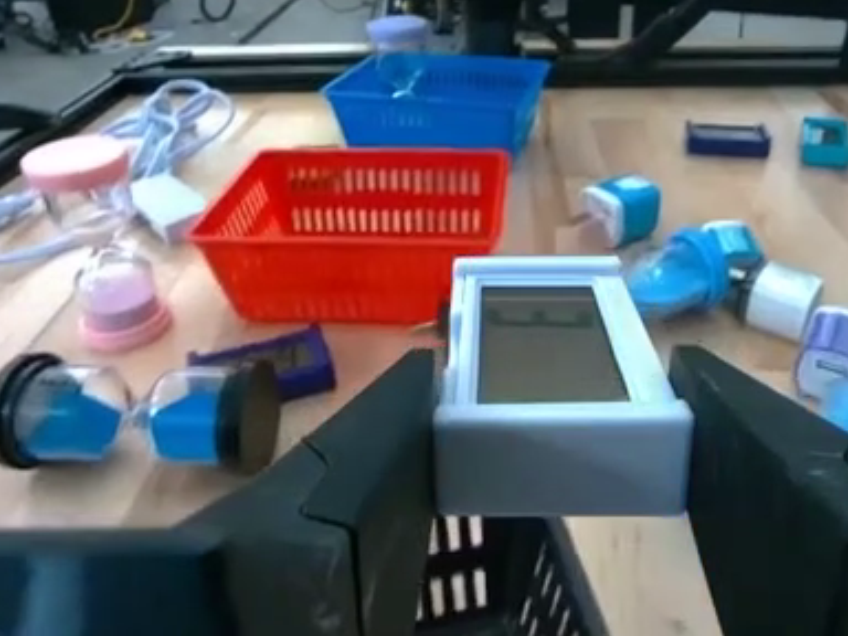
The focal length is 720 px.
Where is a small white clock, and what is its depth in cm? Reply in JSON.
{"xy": [562, 422], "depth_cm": 9.0}
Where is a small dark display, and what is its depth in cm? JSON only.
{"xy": [546, 363], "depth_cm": 10.6}
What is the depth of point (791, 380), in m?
0.33
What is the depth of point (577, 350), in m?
0.11
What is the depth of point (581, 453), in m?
0.09
